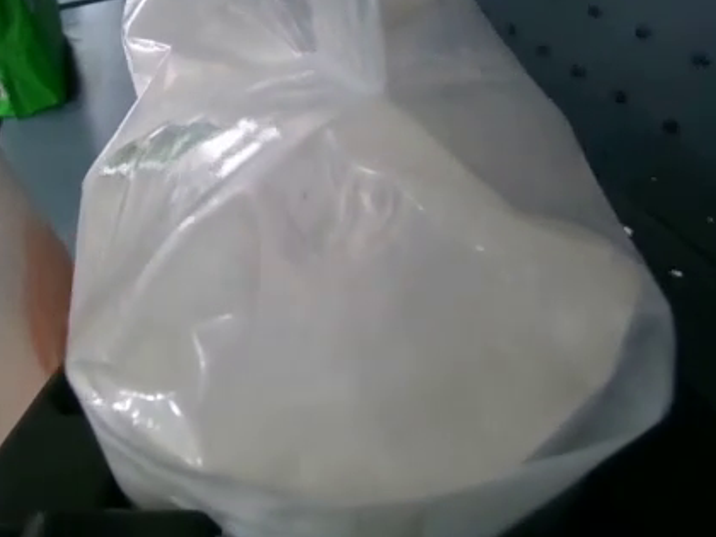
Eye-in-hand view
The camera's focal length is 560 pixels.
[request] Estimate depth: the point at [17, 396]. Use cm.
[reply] 15.4 cm.
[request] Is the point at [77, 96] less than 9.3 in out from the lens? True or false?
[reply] False.
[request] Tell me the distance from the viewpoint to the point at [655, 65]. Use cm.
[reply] 21.7 cm.
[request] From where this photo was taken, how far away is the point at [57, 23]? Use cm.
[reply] 46.1 cm.
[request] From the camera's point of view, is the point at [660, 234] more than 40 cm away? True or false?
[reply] False.
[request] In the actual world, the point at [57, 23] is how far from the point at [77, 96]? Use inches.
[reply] 3.1 in.
